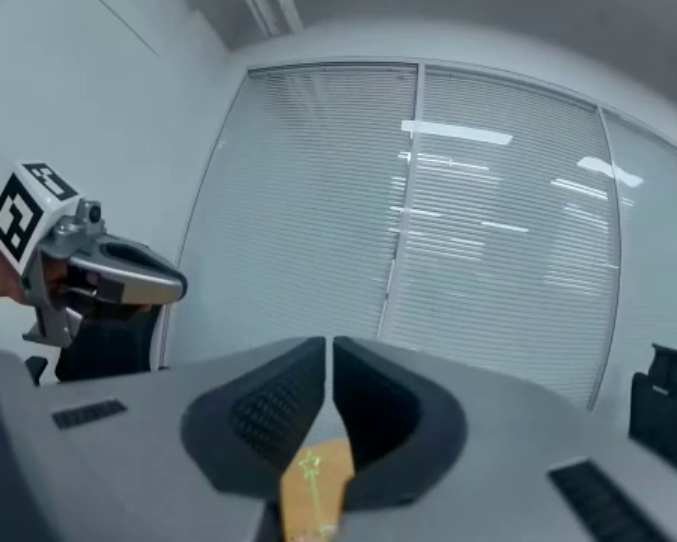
In terms of distance from the camera, does the point at (476,289) exceed the point at (202,152)?
no

Camera distance of the point at (315,121)?
about 94.1 cm

I need to know: is the point at (289,301) over 60 cm from the camera?
yes

How far does the camera sit from the point at (438,237)?
about 84.9 cm

What's the range from the camera to the point at (333,140)?
about 92.5 cm

What's the camera's distance to the point at (197,356)?
about 102.8 cm

